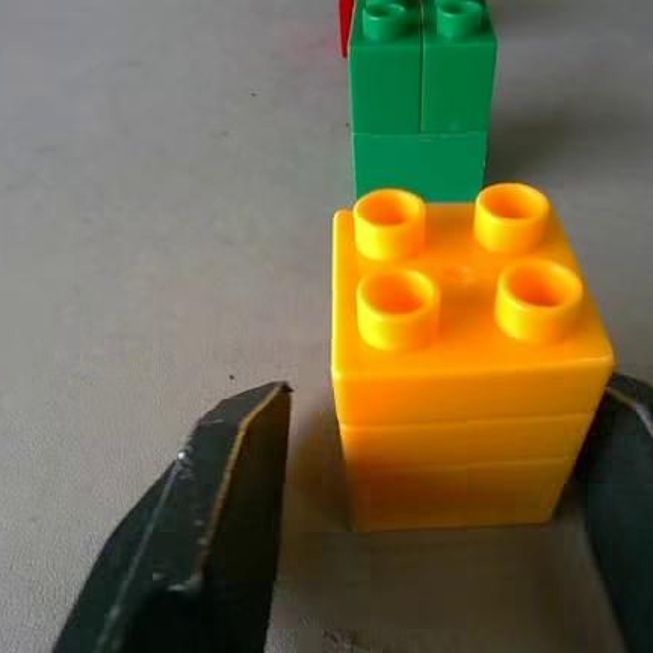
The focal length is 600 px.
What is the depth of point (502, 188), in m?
0.085
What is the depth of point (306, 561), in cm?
9.1
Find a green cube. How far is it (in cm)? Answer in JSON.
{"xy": [458, 34], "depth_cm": 11.4}
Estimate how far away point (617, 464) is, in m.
0.080
